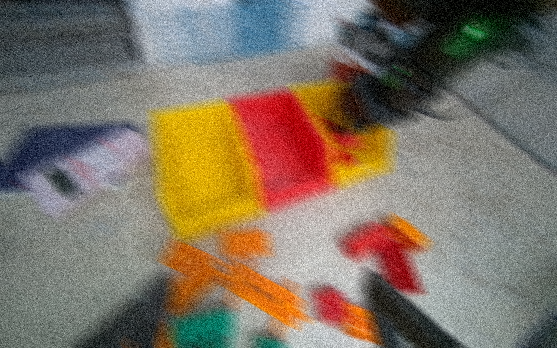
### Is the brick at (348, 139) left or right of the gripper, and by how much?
right 14.9 cm

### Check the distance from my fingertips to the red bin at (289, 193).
~20.6 cm

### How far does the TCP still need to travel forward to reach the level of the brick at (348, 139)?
~27.2 cm

